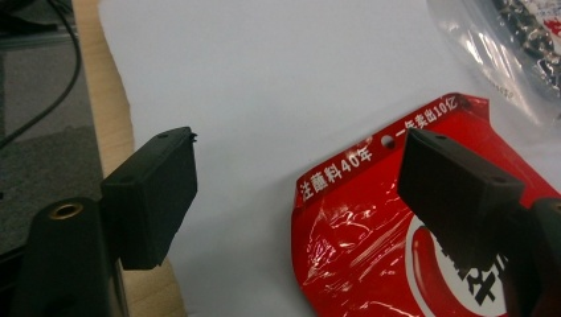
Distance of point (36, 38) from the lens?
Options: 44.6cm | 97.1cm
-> 97.1cm
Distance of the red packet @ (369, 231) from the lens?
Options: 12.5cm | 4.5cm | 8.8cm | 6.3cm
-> 12.5cm
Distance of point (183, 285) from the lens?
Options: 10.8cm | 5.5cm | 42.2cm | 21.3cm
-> 10.8cm
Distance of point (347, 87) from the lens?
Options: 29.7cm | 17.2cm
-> 17.2cm
